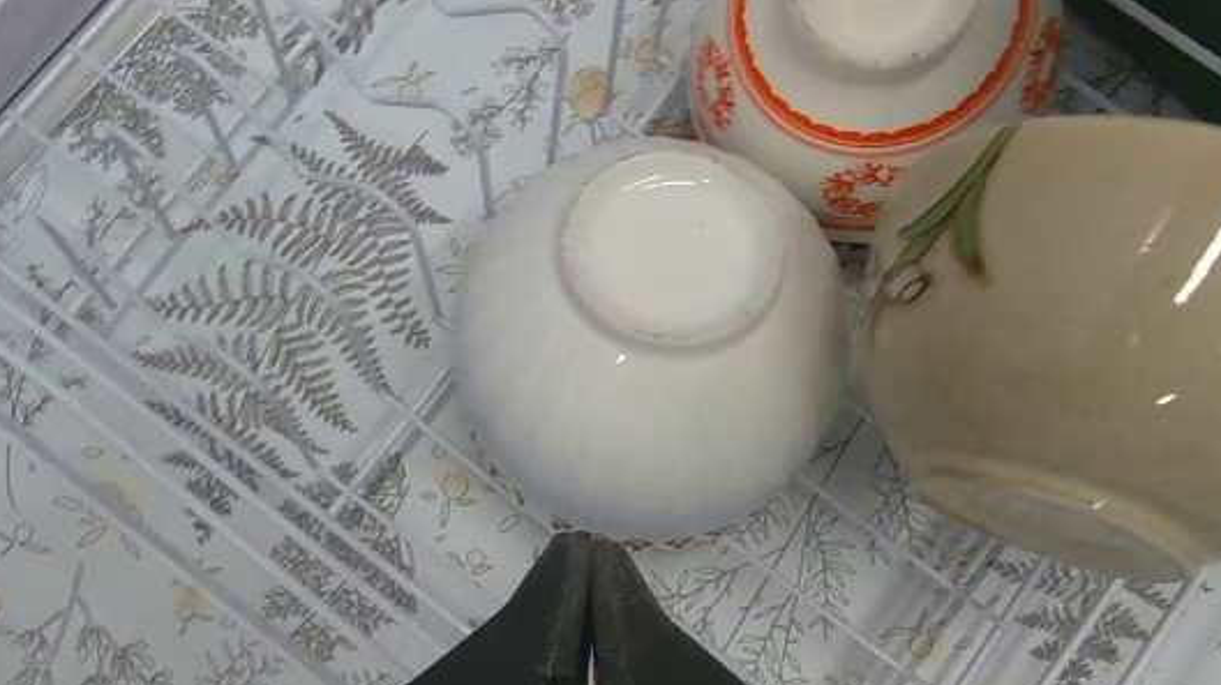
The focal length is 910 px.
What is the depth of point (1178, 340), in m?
0.15
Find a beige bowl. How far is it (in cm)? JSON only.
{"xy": [1111, 319], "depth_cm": 15.8}
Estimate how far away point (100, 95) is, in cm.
32.6
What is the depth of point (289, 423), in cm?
31.4
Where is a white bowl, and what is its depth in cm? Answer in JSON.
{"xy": [649, 337], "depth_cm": 21.1}
